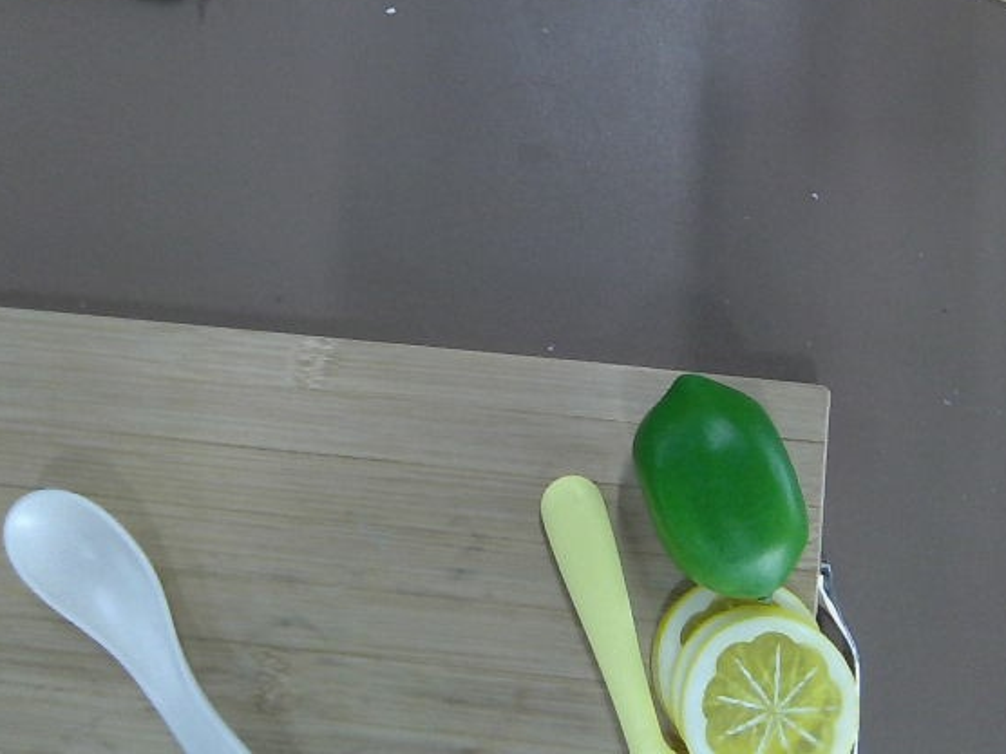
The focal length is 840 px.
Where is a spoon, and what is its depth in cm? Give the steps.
Location: (576, 519)
Edge pixels: (582, 625), (631, 610)
Span in the image = sqrt((631 - 582)^2 + (625 - 610)^2) = 51 px
Real span: about 1.7 cm
Depth = focal length * real span / span in the image = 840 * 1.7 / 51 = 28.0 cm
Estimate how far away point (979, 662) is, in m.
0.303
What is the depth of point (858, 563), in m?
0.307
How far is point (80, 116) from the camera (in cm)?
33.1
